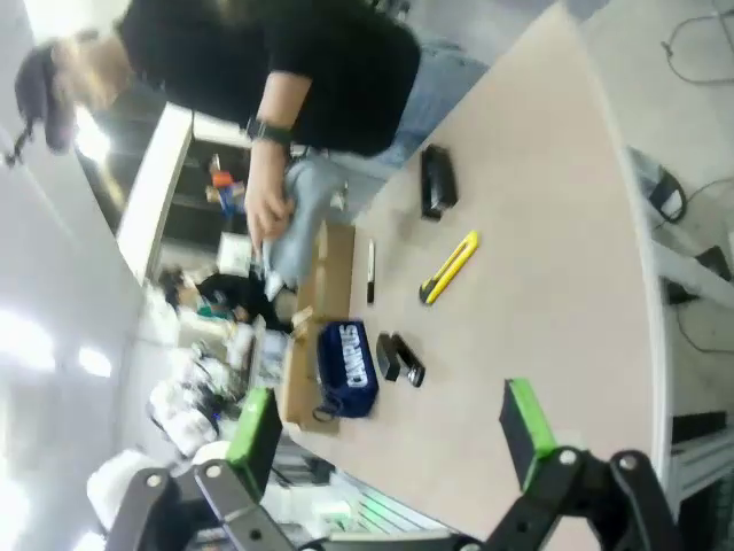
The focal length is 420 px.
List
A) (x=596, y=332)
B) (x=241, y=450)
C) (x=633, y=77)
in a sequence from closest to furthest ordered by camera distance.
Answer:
(x=241, y=450) < (x=596, y=332) < (x=633, y=77)

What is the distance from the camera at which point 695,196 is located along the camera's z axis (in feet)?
3.074

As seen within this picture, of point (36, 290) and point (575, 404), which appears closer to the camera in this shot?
point (575, 404)

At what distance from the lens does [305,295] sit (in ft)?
3.570

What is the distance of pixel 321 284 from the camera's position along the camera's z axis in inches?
36.45

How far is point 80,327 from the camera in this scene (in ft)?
11.533

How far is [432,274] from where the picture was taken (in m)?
0.600

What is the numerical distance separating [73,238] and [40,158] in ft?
3.635

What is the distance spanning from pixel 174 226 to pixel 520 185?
6.570m

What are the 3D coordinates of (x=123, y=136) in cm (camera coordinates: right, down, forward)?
(-380.1, -229.6, 535.3)

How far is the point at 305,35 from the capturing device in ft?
1.950

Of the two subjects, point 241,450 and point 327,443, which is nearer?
point 241,450

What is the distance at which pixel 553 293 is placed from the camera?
1.204ft

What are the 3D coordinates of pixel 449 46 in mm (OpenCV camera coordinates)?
(163, -474, 720)

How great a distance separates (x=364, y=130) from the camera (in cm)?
78.1

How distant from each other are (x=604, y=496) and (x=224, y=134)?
7140 millimetres

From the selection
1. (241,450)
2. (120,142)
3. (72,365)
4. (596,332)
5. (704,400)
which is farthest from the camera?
(120,142)

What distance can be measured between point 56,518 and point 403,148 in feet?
14.210

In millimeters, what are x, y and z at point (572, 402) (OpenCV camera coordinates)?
(179, 103, 318)

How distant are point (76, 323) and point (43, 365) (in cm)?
84.1

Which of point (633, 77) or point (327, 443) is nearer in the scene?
point (327, 443)

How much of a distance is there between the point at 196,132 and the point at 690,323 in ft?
22.896

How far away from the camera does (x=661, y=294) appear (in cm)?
26.6
